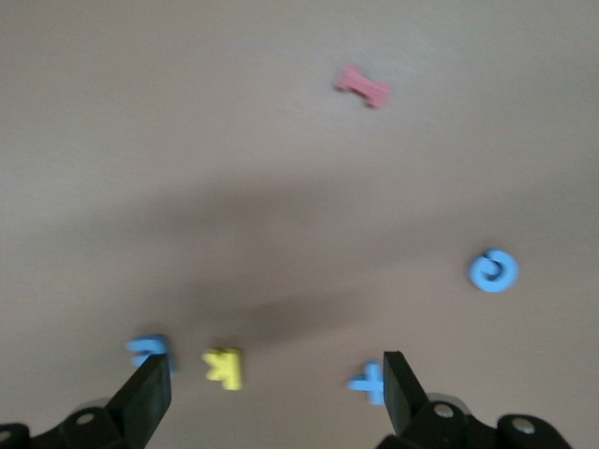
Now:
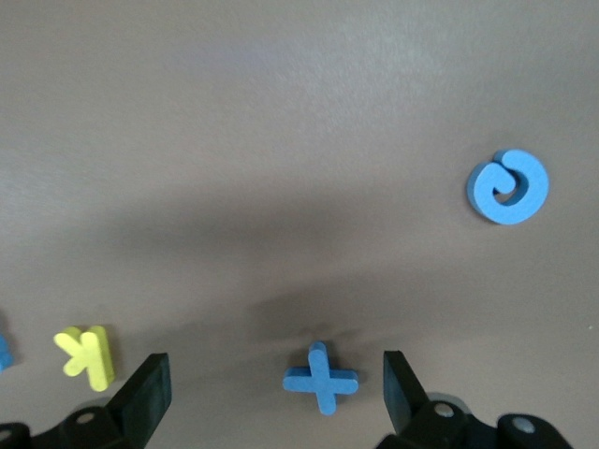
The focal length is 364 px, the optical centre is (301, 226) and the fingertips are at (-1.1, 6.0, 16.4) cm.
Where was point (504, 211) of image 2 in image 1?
[488, 284]
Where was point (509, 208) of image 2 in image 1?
[492, 282]
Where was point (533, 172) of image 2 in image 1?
[509, 265]
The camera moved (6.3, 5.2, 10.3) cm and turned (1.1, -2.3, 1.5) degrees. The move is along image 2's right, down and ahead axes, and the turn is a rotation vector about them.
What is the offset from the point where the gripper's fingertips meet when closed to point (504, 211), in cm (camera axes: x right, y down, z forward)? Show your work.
Same point in image 1: (488, 284)
Lens distortion: small
Without the rotation = (488, 284) rotated by (-1.1, 2.3, -1.5) degrees = (509, 287)
Shift in y = 287 - 211 = 76 px
Pixels from centre = 287 - 226 = 61 px
Depth = (focal length * move down - pixels from centre * move ahead) / shift = (364 * 5.2 - 61 * 10.3) / 76 = (1892.8 - 628.3) / 76 = 1264.5 / 76 = 16.6 cm
Right of the camera = (x - centre x) * depth / focal length = (504 - 301) * 16.6 / 364 = 9.3 cm
Down from the camera = (y - centre y) * depth / focal length = (211 - 226) * 16.6 / 364 = -0.7 cm
Offset = (right, down, depth) - fingertips = (9.3, -0.7, 16.6) - (-1.1, 6.0, 16.4) = (10.4, -6.7, 0.2) cm
Between the fingers? no
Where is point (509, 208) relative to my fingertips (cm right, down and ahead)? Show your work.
Same point in image 1: (492, 282)
Lens distortion: small
Without the rotation = (492, 282) rotated by (-1.1, 2.3, -1.5) degrees = (513, 285)
Shift in y = 285 - 208 = 77 px
Pixels from centre = 285 - 226 = 59 px
Depth = (focal length * move down - pixels from centre * move ahead) / shift = (364 * 5.2 - 59 * 10.3) / 77 = (1892.8 - 607.7) / 77 = 1285.1 / 77 = 16.7 cm
Right of the camera = (x - centre x) * depth / focal length = (509 - 301) * 16.7 / 364 = 9.5 cm
Down from the camera = (y - centre y) * depth / focal length = (208 - 226) * 16.7 / 364 = -0.8 cm
Offset = (right, down, depth) - fingertips = (9.5, -0.8, 16.7) - (-1.1, 6.0, 16.4) = (10.6, -6.8, 0.3) cm
Between the fingers? no
